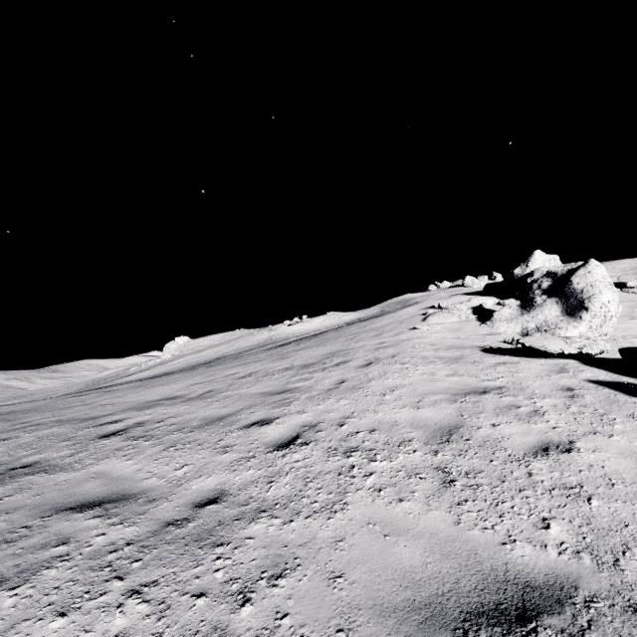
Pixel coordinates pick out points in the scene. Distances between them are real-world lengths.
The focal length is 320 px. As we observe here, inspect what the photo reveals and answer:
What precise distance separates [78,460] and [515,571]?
6133 millimetres

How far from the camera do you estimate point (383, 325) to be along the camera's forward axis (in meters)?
15.2

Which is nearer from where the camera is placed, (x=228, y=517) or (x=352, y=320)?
(x=228, y=517)

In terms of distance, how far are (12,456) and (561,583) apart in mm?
8318

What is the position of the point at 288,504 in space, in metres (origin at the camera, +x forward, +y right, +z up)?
(3.25, -0.31, -1.90)

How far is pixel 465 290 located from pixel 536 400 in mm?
60716

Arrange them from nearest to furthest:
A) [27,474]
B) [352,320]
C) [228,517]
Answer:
[228,517], [27,474], [352,320]

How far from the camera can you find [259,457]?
4305 millimetres

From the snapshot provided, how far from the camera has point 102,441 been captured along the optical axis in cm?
601

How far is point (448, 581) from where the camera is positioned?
215cm

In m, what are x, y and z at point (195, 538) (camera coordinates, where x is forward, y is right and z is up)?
(2.83, -1.09, -1.96)

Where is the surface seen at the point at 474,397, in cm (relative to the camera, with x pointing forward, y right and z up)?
(539, 264, -134)

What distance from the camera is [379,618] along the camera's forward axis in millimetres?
1927

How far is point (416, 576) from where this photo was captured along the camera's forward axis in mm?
2211

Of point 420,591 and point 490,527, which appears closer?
point 420,591

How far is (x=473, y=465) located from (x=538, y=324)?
930 centimetres

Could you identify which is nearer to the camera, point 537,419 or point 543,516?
point 543,516

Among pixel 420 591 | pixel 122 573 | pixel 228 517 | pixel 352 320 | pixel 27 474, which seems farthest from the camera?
pixel 352 320

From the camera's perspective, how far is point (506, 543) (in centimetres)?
244

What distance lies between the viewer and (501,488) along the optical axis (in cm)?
310

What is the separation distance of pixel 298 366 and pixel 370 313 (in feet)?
158

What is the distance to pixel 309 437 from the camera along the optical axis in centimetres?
465

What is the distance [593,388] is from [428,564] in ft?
16.2
